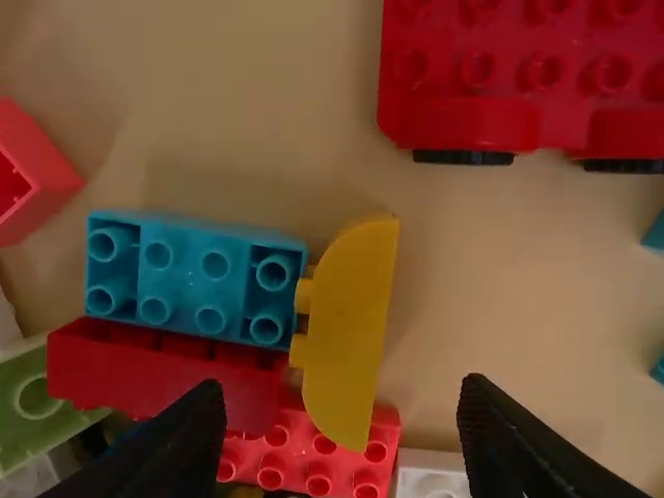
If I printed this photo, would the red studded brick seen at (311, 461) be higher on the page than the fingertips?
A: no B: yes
A: no
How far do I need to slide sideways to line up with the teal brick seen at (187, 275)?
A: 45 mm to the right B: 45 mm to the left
B: 45 mm to the left
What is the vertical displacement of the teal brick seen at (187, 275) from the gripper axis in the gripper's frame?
16 mm up
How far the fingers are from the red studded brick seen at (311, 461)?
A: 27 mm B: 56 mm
B: 56 mm
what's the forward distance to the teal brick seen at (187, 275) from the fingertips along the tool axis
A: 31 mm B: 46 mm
A: 31 mm
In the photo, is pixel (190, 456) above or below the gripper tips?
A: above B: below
B: below
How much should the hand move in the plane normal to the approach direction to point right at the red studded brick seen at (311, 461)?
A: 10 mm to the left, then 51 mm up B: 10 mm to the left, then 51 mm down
B: 10 mm to the left, then 51 mm down
